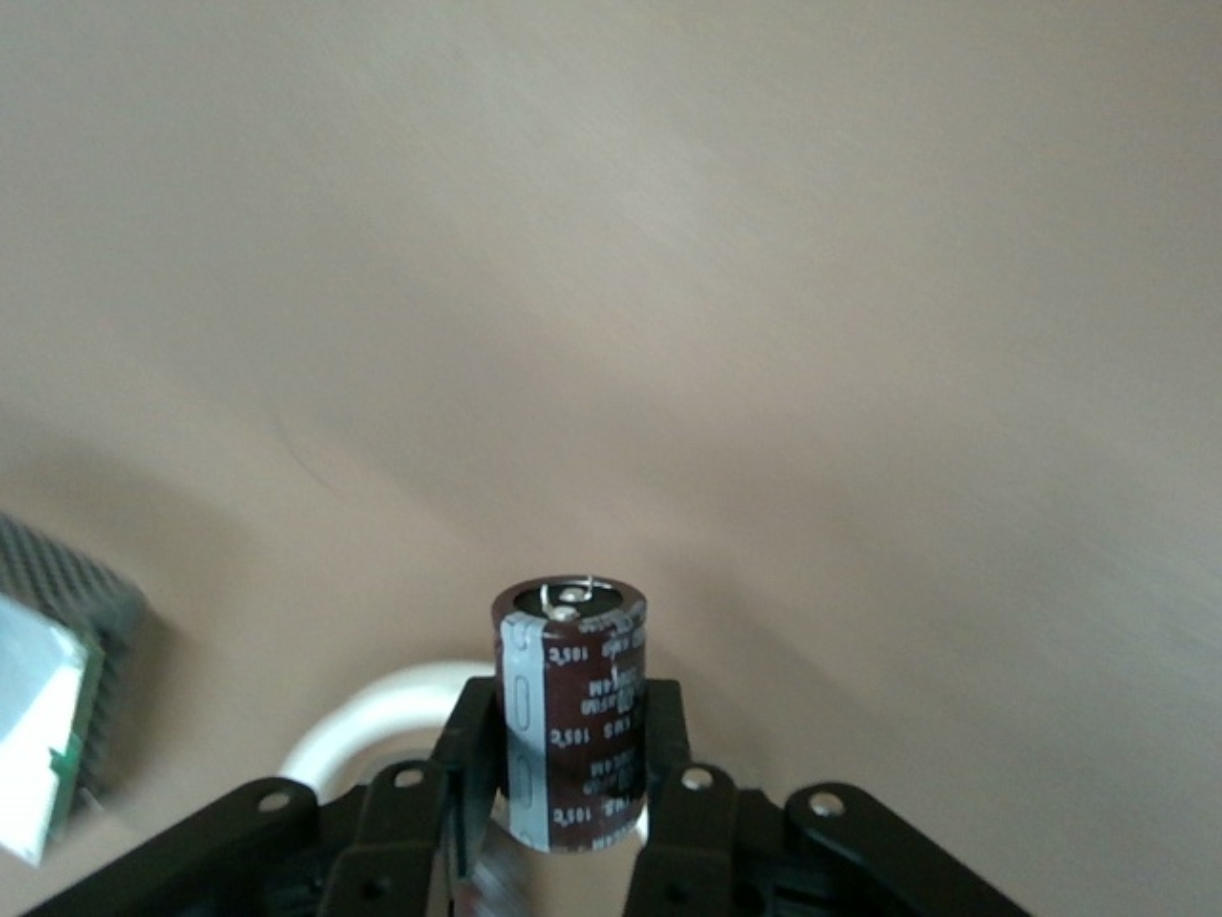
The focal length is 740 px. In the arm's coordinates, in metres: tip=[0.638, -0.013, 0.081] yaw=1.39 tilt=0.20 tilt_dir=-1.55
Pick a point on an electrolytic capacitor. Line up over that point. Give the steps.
Electrolytic capacitor: pixel (569, 707)
Going straight down, the gripper lands at: (570, 746)
Error right in the picture ≈ 0.008 m
Error up in the picture ≈ 0.023 m
Picture right, in the arm's axes = (cos(yaw), sin(yaw)) = (cos(1.39), sin(1.39)) = (0.180, 0.984)
Picture up, in the arm's axes = (-sin(yaw), cos(yaw)) = (-0.984, 0.180)
Move = error right × picture right + error up × picture up = 0.008 × (0.180, 0.984) + 0.023 × (-0.984, 0.180) = (-0.021, 0.012) m
New position = tip + move = (0.638, -0.013) + (-0.021, 0.012) = (0.617, -0.001) m
Distance to move = √((-0.021)² + 0.012²) = 0.024 m
Lined up before moving (within 0.02 m)? 0.024 ≥ 0.02, so no
